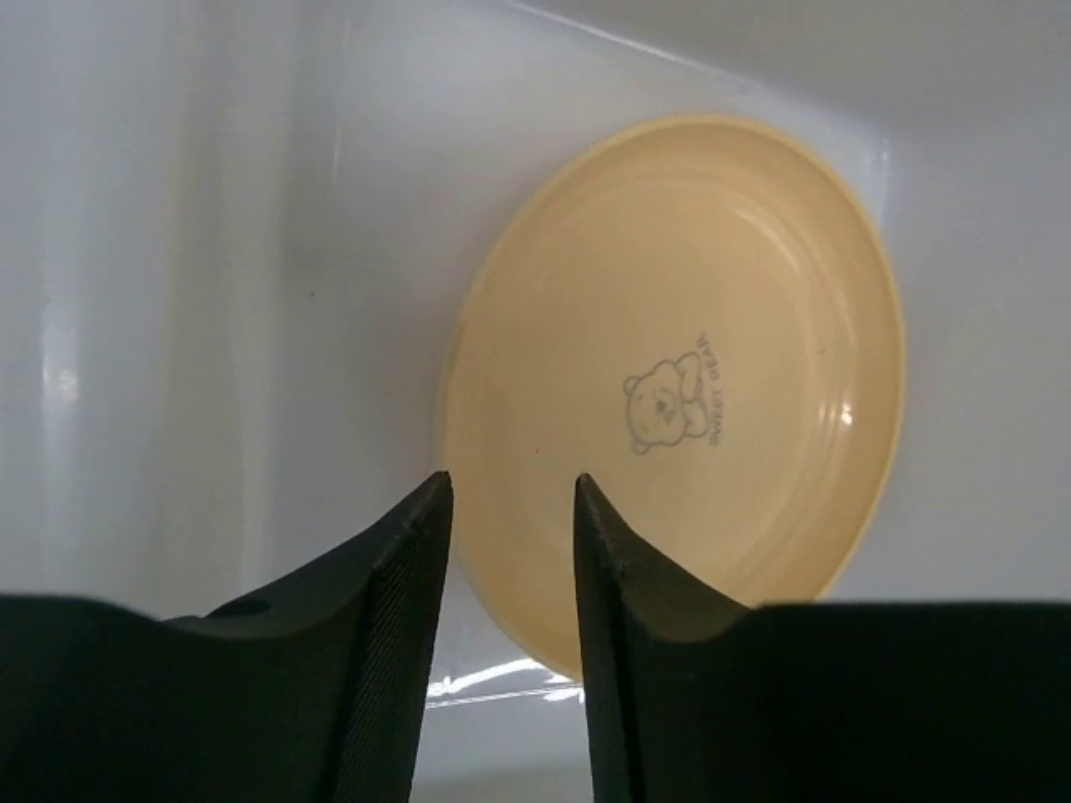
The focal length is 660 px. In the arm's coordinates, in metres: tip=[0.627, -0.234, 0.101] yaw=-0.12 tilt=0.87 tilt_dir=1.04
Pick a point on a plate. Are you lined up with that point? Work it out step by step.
Plate: at (681, 327)
Where the gripper would land if lowered vertically: (420, 435)
Offset right in the image: about 0.100 m
Offset up in the image: about 0.036 m
Image right, in the arm's axes = (cos(yaw), sin(yaw)) = (cos(-0.12), sin(-0.12)) = (0.993, -0.120)
Image up, in the arm's axes = (-sin(yaw), cos(yaw)) = (0.120, 0.993)
Move = offset right * image right + offset up * image up = 0.100 * (0.993, -0.120) + 0.036 * (0.120, 0.993) = (0.104, 0.024) m
New position = tip + move = (0.627, -0.234) + (0.104, 0.024) = (0.731, -0.210) m
Distance to move = sqrt(0.104^2 + 0.024^2) = 0.107 m
Lined up (within 0.02 m)? 0.107 >= 0.02, so no
